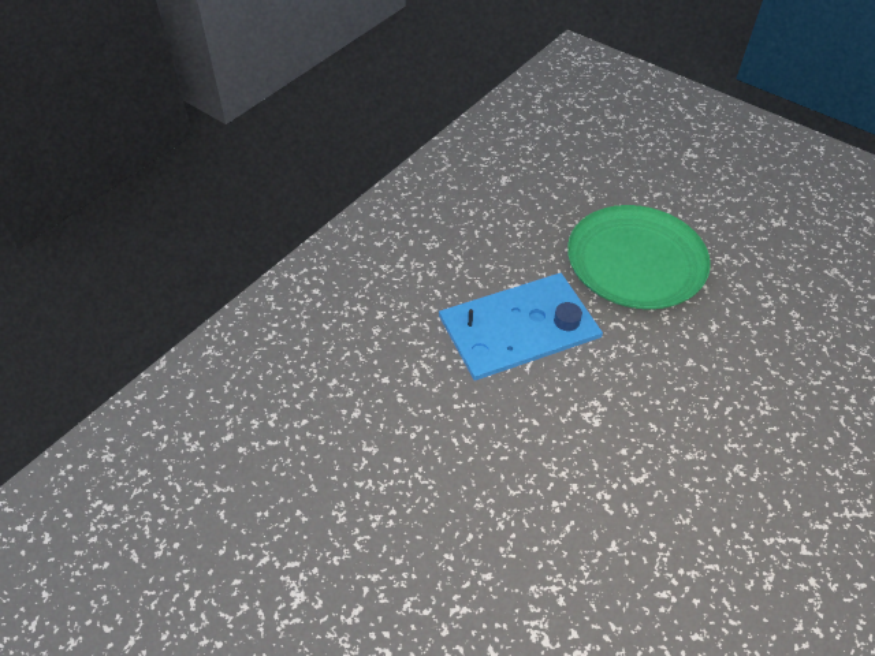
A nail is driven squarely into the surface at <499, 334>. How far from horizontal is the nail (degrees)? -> 90
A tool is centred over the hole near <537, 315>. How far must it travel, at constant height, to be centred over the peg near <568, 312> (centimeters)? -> 4
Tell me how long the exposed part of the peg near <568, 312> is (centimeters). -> 2
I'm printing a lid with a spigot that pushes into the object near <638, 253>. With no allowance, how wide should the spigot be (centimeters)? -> 19
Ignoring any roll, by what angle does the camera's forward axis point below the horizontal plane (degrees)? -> 51
